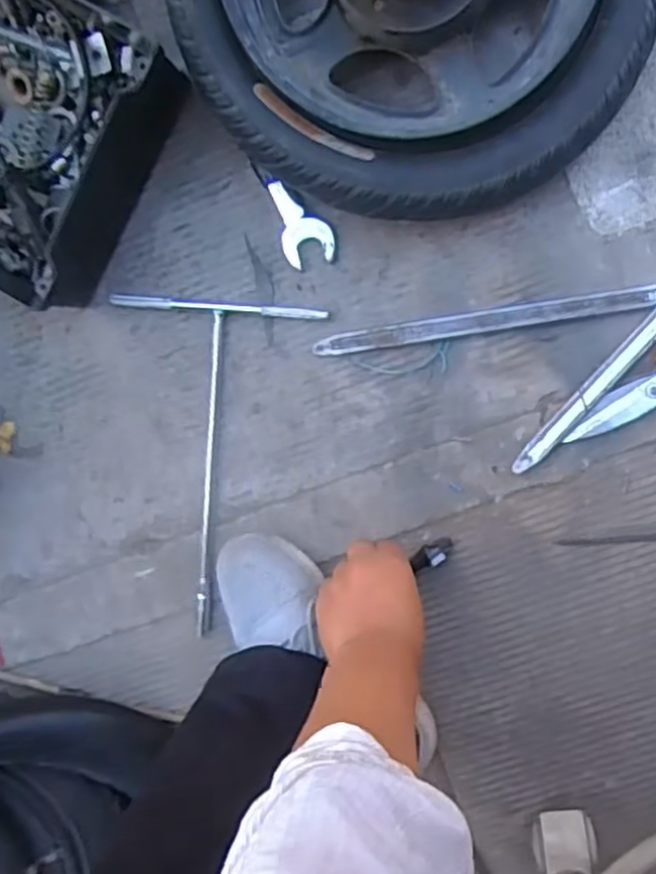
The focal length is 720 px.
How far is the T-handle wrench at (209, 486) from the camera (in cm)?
60.8
